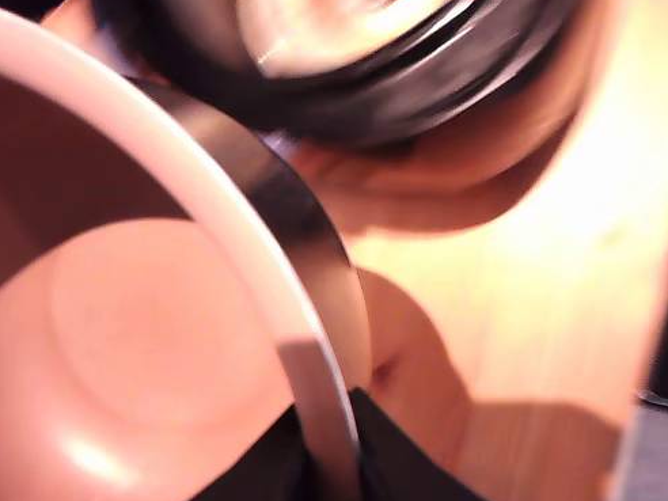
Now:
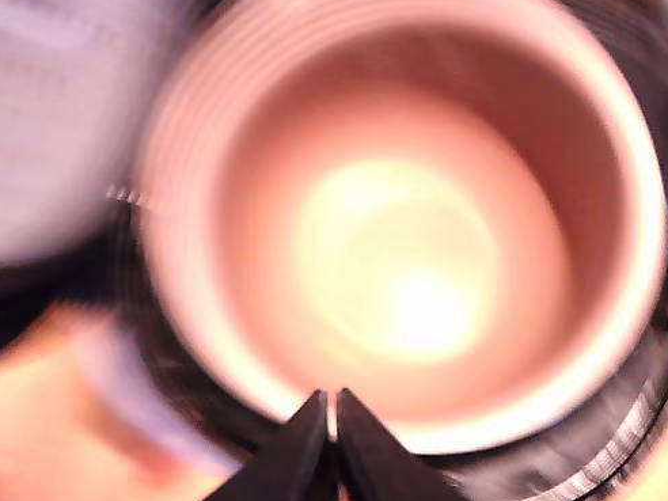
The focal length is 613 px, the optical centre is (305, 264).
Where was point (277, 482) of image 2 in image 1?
on the gripper
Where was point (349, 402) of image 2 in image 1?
on the gripper
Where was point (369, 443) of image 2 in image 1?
on the gripper
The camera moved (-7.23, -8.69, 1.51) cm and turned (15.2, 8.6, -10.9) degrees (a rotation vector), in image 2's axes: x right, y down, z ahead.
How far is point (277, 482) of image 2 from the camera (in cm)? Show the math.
In image 1: it moves with the camera, so can't triangulate
Depth by eye ≈ 9.1 cm
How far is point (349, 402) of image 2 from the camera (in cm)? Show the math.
In image 1: it moves with the camera, so can't triangulate
Depth by eye ≈ 12.3 cm
